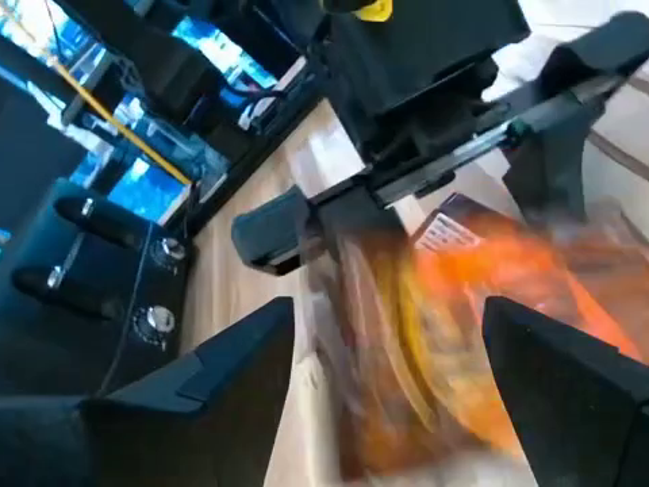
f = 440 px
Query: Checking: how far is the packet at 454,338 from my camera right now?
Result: 165 mm
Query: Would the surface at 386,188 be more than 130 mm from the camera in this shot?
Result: Yes
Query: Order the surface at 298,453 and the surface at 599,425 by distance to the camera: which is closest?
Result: The surface at 599,425
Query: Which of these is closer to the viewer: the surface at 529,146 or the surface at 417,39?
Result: The surface at 417,39
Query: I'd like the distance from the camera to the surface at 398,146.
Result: 170 mm
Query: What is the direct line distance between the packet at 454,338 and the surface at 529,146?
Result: 80 mm
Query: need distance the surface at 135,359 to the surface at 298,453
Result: 197 mm
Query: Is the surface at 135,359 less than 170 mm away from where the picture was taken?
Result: No
